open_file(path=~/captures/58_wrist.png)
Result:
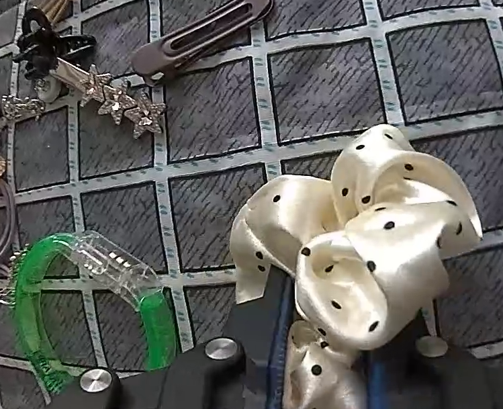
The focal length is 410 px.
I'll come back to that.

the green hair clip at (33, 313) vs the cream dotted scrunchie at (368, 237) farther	The green hair clip
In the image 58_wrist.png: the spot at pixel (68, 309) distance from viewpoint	16 cm
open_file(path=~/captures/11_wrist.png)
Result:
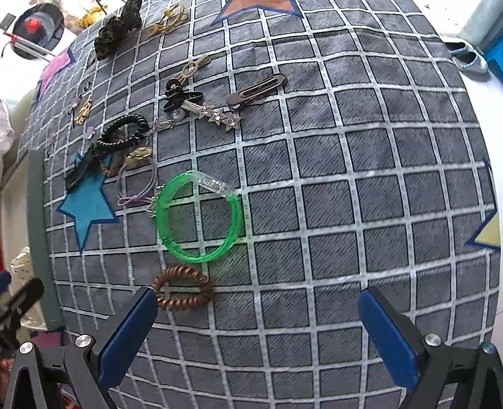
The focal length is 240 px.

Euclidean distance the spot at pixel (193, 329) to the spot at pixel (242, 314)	5 cm
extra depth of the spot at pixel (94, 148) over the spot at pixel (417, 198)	8 cm
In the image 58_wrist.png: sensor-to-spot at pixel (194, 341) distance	15 cm
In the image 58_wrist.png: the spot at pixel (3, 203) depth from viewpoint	18 cm
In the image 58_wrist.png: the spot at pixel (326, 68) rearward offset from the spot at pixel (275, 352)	5 cm
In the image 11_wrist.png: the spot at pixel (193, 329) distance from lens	19 cm
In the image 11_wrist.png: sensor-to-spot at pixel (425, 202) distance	16 cm
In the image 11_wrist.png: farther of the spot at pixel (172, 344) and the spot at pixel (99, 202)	The spot at pixel (99, 202)
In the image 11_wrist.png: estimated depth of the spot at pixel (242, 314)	18 cm
